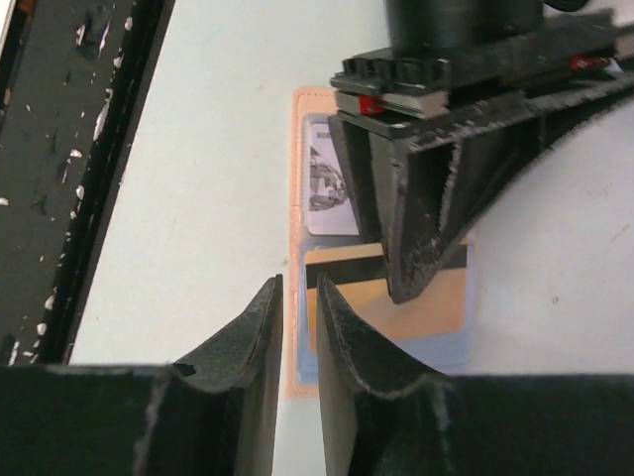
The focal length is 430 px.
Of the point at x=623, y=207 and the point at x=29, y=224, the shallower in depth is the point at x=29, y=224.
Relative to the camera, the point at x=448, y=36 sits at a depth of 14.8 cm.
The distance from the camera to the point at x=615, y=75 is 16.0 cm.
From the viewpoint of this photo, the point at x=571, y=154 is 24.9 cm away.
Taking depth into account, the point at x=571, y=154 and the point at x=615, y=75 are 9.7 cm apart.
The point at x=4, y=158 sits 18.6 cm from the camera.
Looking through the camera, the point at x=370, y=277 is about 21.4 cm away.
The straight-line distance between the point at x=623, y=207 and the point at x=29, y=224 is 32.3 cm.
